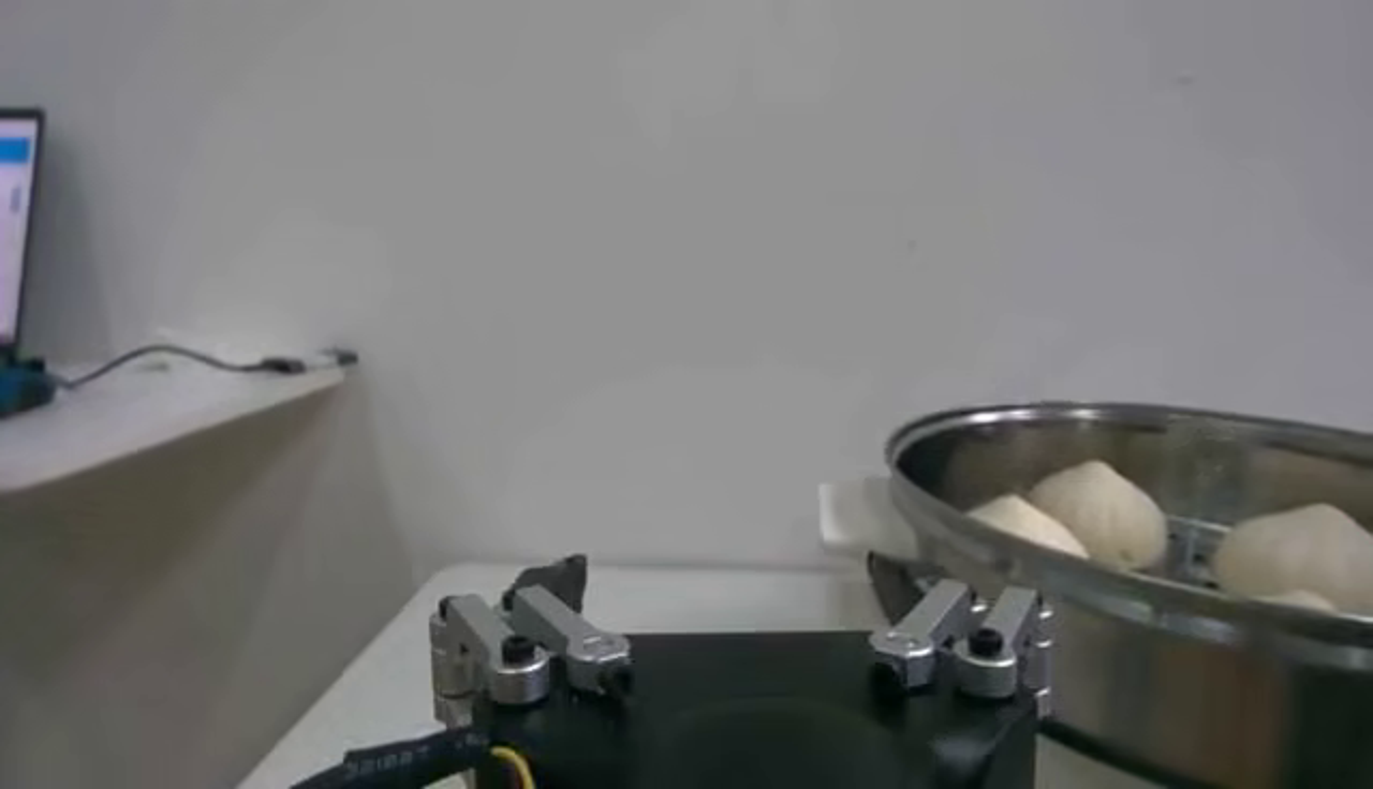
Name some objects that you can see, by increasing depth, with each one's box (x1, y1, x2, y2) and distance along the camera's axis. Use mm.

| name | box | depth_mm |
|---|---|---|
| metal steamer pot | [886, 403, 1373, 789] | 231 |
| white steamed bun | [1212, 504, 1373, 613] | 337 |
| white steamed bun | [968, 495, 1088, 557] | 347 |
| white steamed bun | [1028, 461, 1167, 570] | 388 |
| black cable | [45, 343, 358, 390] | 657 |

